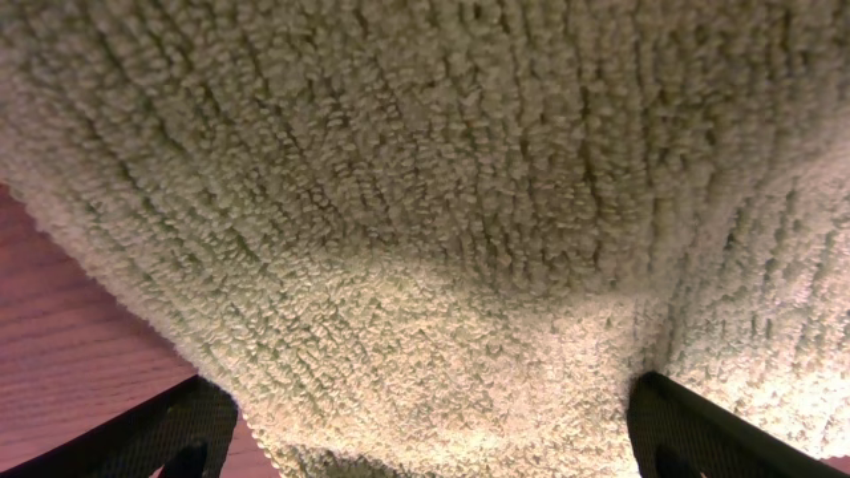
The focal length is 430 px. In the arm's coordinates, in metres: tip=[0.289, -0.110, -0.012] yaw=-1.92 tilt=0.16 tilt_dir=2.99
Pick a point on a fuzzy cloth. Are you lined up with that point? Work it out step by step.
Fuzzy cloth: pixel (444, 210)
Going straight down, the gripper lands at: (423, 391)
Gap right in the image ≈ 0.003 m
Gap up in the image ≈ 0.046 m
Image right, in the arm's axes = (cos(yaw), sin(yaw)) = (cos(-1.92), sin(-1.92)) = (-0.342, -0.940)
Image up, in the arm's axes = (-sin(yaw), cos(yaw)) = (0.940, -0.342)
Move = gap right × image right + gap up × image up = 0.003 × (-0.342, -0.940) + 0.046 × (0.940, -0.342) = (0.042, -0.019) m
Goal = tip + move = (0.289, -0.110) + (0.042, -0.019) = (0.331, -0.129) m
Length of the move = √(0.042² + (-0.019)²) = 0.046 m
Lined up (within 0.02 m)? 0.046 ≥ 0.02, so no
